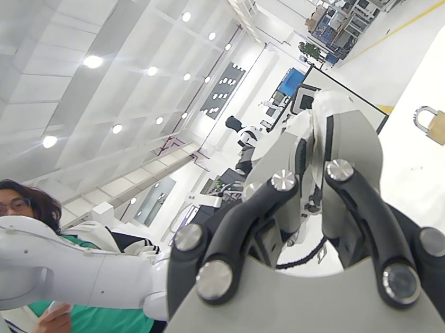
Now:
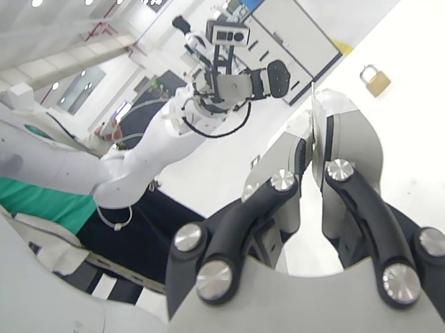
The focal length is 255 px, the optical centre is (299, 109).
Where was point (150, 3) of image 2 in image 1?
[209, 112]
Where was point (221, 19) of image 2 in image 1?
moved
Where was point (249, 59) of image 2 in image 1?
hidden
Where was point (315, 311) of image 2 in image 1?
on the gripper
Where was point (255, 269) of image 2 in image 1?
on the gripper
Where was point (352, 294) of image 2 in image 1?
on the gripper
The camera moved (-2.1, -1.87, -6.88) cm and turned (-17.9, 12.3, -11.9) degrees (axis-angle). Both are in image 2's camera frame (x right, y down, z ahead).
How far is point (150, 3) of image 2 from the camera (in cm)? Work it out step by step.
Match in image 1: (209, 112)
Lens distortion: too large to triangulate
Estimated depth ≈ 616.7 cm
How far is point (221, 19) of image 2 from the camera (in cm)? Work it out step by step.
Match in image 1: it moved, so can't triangulate
Estimated depth ≈ 41.7 cm
